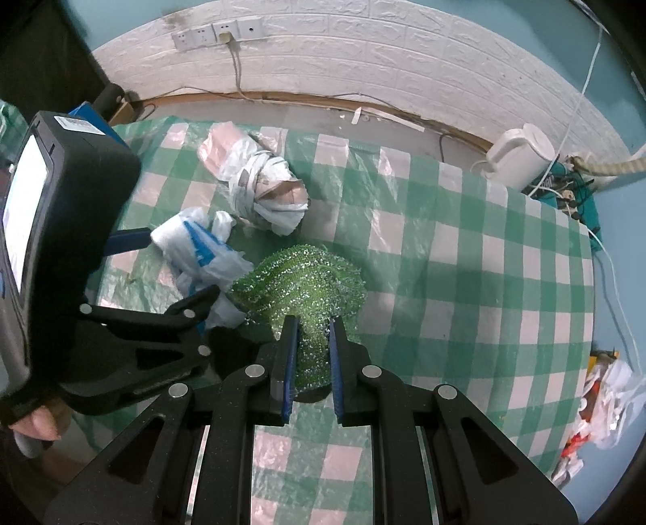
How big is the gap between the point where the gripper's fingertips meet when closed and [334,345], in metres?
0.04

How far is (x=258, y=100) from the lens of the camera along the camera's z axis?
739 mm

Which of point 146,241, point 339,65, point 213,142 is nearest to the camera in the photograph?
point 146,241

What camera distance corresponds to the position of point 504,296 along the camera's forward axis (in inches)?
7.55

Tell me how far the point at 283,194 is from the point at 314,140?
0.08 m

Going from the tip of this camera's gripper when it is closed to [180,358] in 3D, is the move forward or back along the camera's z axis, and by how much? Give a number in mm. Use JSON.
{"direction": "back", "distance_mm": 23}

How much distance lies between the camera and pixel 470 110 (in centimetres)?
53.5

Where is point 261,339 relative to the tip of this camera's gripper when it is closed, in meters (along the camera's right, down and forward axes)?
(-0.043, 0.027, 0.062)

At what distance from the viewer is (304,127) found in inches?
27.54

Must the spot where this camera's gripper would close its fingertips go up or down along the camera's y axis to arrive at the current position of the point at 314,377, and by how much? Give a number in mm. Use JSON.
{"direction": "down", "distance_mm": 19}

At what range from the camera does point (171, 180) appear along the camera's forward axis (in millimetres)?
218

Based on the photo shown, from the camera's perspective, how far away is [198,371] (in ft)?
0.38

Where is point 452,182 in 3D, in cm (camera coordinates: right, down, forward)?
(13.5, -7.6, 20.4)

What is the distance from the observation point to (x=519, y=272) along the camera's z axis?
0.19 m

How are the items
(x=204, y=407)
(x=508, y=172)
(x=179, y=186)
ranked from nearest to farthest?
1. (x=204, y=407)
2. (x=179, y=186)
3. (x=508, y=172)

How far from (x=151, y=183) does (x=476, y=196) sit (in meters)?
0.33

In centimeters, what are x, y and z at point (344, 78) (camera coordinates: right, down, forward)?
(9.6, -54.8, 60.0)

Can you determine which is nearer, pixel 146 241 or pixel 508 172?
pixel 146 241

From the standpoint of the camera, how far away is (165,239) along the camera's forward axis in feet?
0.53

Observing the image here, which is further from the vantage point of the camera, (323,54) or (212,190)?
(323,54)

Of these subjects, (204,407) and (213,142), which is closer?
(204,407)

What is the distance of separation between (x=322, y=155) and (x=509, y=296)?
9.13 inches

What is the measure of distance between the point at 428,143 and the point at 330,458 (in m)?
0.82

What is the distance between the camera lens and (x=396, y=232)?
20.8 centimetres

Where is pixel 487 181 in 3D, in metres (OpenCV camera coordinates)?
(0.180, -0.082, 0.200)

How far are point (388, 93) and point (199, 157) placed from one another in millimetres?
664

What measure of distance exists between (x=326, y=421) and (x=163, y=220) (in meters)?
0.23
